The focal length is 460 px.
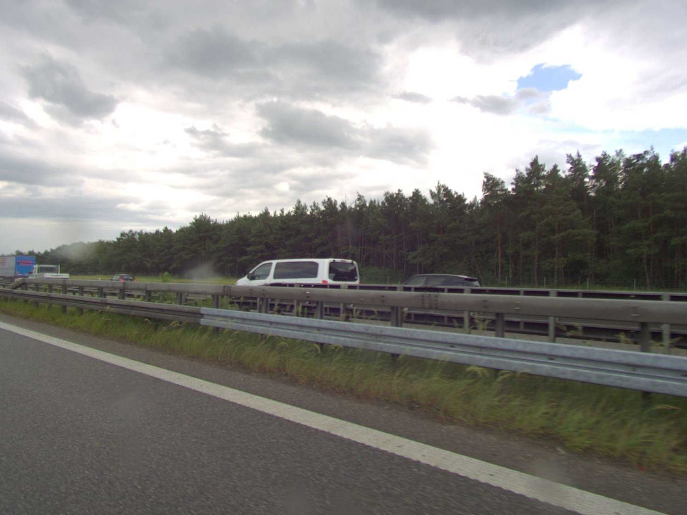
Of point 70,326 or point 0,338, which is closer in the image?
point 0,338

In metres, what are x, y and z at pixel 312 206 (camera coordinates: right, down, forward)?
(-5.06, -8.09, 73.89)

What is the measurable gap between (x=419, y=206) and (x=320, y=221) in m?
23.5

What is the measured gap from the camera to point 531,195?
165 feet

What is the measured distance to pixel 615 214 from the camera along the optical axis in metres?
47.8

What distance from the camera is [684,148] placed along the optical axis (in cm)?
5125

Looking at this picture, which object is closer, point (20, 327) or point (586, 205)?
point (20, 327)

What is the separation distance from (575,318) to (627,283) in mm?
49696

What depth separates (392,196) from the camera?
61990 mm

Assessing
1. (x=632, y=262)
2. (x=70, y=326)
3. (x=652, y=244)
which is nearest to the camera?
(x=70, y=326)

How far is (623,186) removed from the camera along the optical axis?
5322 cm

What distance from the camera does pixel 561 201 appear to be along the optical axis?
44.3 metres

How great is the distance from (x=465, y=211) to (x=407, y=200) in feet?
23.9

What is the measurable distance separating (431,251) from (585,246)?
15.9 metres

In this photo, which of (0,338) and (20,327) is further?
(20,327)

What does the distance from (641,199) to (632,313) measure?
47294mm

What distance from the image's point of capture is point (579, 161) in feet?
174

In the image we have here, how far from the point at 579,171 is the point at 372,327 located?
5093 cm

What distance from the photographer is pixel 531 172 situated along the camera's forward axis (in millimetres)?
47162

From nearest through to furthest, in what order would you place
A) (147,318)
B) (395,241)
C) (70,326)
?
(147,318), (70,326), (395,241)

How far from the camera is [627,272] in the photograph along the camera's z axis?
4694 cm

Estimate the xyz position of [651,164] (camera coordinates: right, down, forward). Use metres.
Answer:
(28.91, -8.56, 44.34)

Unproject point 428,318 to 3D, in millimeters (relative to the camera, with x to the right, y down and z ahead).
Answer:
(1522, 1072, 8252)
